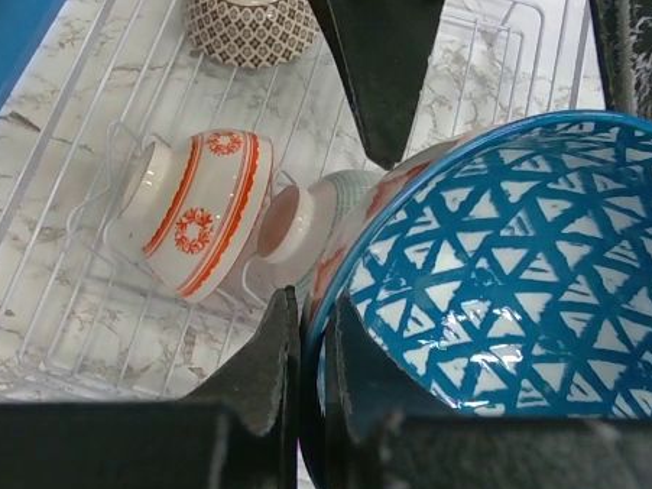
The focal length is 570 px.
What's the z-distance of the spot at 94,193 from the camera? A rough figure will do. Spell it out.
Forty-three centimetres.
The spot at 333,211 is how far from the spot at 240,387? A rough figure will do. Spell it out.
Twenty-four centimetres.
How far from the camera would you say the spot at 515,164 is? A rough figure will do. Spell it out.
Fifteen centimetres.
quick q: the spot at 421,362 under 43 centimetres from the cam?
Yes.
How far are the spot at 545,365 and the spot at 519,233 from each other? A rough figure will do. Spell it out.
Four centimetres.
How far off is the spot at 421,362 from the spot at 94,193? A rough figure will do. Spell it out.
Thirty-four centimetres.
